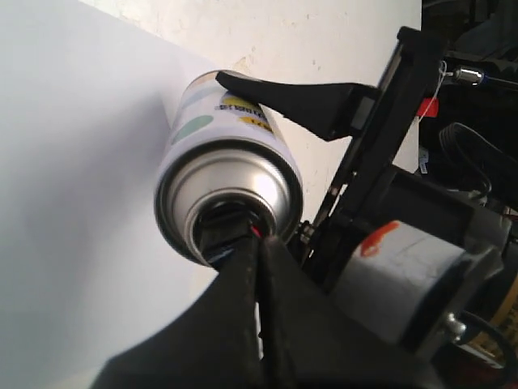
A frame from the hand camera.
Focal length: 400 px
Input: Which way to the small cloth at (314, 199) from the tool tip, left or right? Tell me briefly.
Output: I can't tell, because I don't see any small cloth.
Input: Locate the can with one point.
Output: (231, 173)
